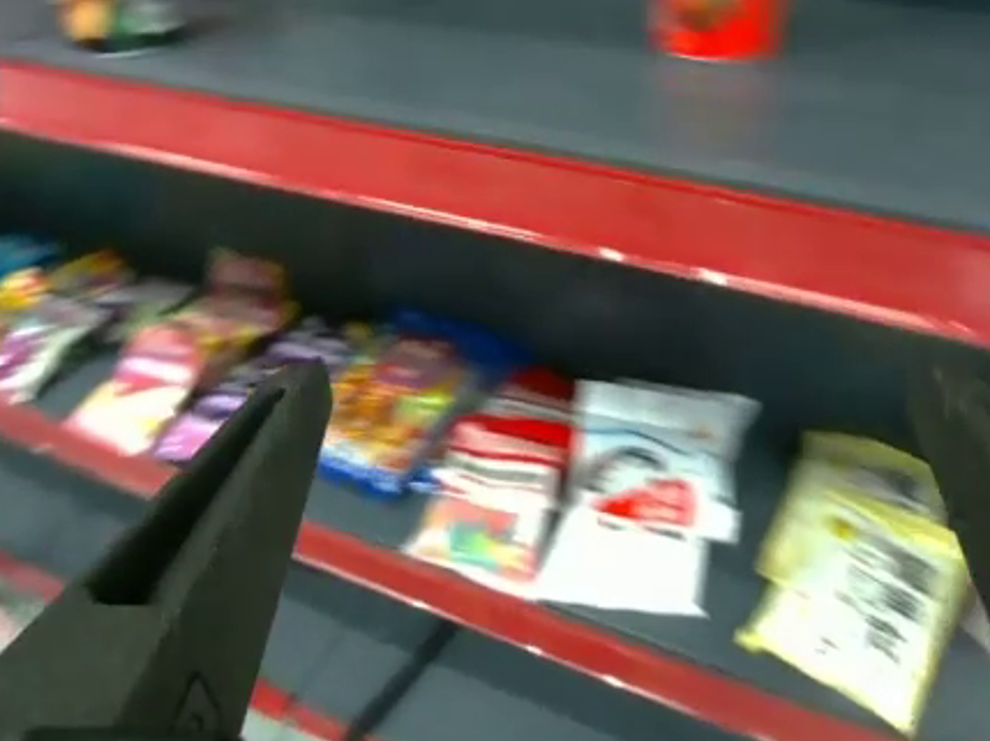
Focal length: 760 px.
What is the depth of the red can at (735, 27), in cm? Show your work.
Real size: about 7.1 cm
Edge pixels: (656, 27), (781, 27)
Size in pixels = 781 - 656 = 125 px
Distance = focal length * real size / size in pixels = 760 * 7.1 / 125 = 43.2 cm
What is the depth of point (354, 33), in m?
0.503
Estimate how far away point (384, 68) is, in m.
0.444
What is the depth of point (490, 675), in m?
1.045
